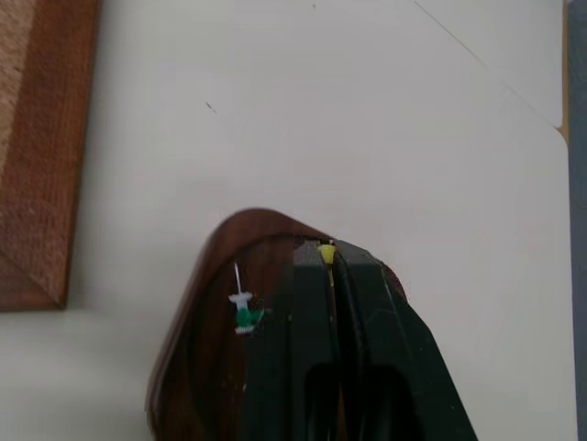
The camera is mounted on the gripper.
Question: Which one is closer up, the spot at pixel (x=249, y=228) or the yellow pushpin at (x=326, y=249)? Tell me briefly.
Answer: Going with the yellow pushpin at (x=326, y=249).

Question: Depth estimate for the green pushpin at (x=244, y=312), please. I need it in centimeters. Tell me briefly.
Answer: Somewhere near 11.5 cm.

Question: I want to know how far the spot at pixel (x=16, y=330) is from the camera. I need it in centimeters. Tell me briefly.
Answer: Looks like 10.3 cm.

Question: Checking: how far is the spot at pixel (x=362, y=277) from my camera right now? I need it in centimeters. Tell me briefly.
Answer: Roughly 7.1 cm.

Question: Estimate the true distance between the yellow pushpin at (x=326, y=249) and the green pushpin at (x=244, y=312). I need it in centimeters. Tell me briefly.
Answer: It's about 4.2 cm.

